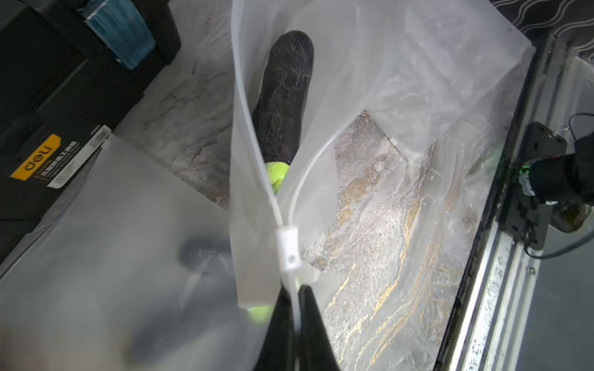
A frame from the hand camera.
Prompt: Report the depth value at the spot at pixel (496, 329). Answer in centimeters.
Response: 36.1 cm

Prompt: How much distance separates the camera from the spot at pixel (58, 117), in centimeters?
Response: 23.1 cm

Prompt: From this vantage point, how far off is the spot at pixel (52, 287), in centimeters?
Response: 28.6 cm

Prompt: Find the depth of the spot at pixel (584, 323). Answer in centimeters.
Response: 38.5 cm

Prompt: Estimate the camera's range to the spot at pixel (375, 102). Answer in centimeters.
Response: 37.9 cm

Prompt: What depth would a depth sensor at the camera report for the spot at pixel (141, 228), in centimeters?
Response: 30.6 cm

